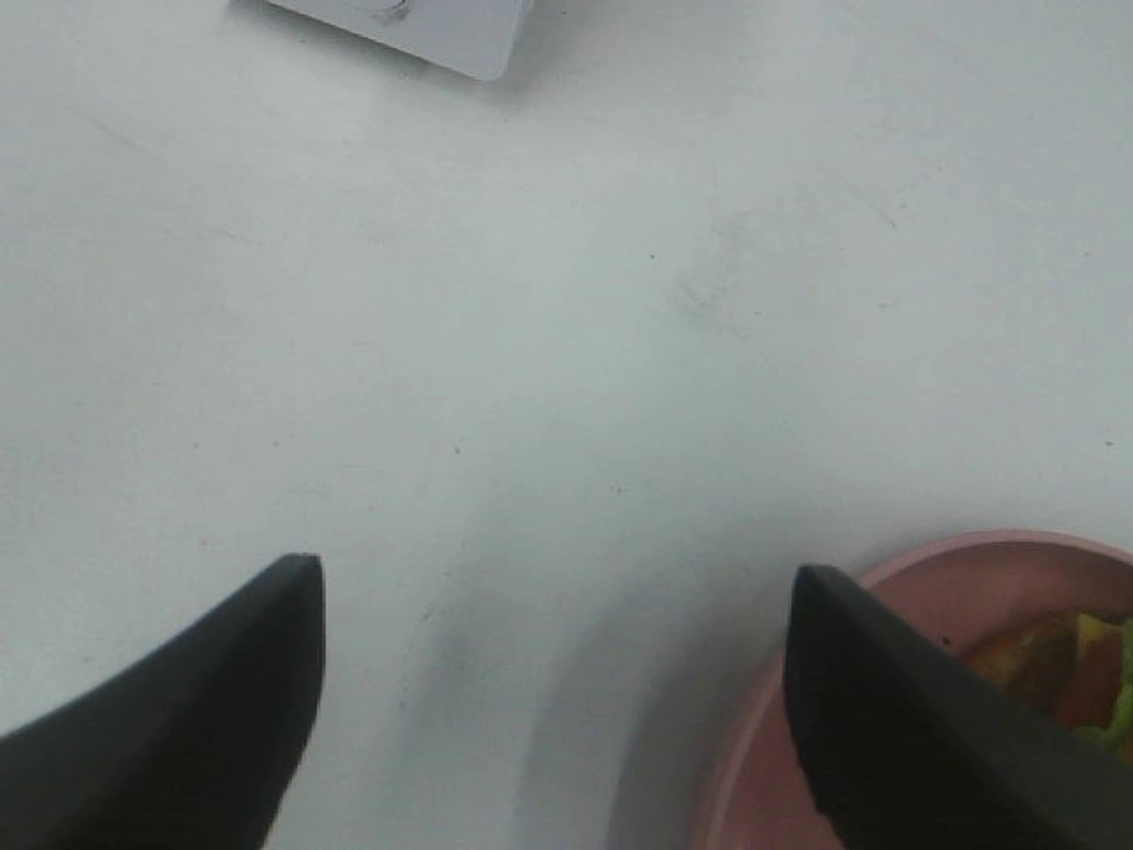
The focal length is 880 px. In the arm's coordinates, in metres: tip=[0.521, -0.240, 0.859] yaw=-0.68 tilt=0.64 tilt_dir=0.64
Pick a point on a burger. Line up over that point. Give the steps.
Burger: pixel (1082, 659)
Going straight down, the gripper lands at: (480, 622)
Error right in the picture ≈ 0.138 m
Error up in the picture ≈ -0.009 m
Picture right, in the arm's axes = (cos(yaw), sin(yaw)) = (cos(-0.68), sin(-0.68)) = (0.778, -0.629)
Picture up, in the arm's axes = (-sin(yaw), cos(yaw)) = (0.629, 0.778)
Move = error right × picture right + error up × picture up = 0.138 × (0.778, -0.629) + (-0.009) × (0.629, 0.778) = (0.102, -0.094) m
Target = tip + move = (0.521, -0.240) + (0.102, -0.094) = (0.623, -0.334) m
Distance to move = √(0.102² + (-0.094)²) = 0.139 m
Lined up to begin with (within 0.02 m)? 0.139 ≥ 0.02, so no
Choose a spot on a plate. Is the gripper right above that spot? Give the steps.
Plate: pixel (765, 790)
Going straight down, the gripper lands at: (480, 622)
Error right in the picture ≈ 0.069 m
Error up in the picture ≈ -0.039 m
Picture right, in the arm's axes = (cos(yaw), sin(yaw)) = (cos(-0.68), sin(-0.68)) = (0.778, -0.629)
Picture up, in the arm's axes = (-sin(yaw), cos(yaw)) = (0.629, 0.778)
Move = error right × picture right + error up × picture up = 0.069 × (0.778, -0.629) + (-0.039) × (0.629, 0.778) = (0.029, -0.074) m
Target = tip + move = (0.521, -0.240) + (0.029, -0.074) = (0.550, -0.314) m
Distance to move = √(0.029² + (-0.074)²) = 0.079 m
Lined up (within 0.02 m)? 0.079 ≥ 0.02, so no
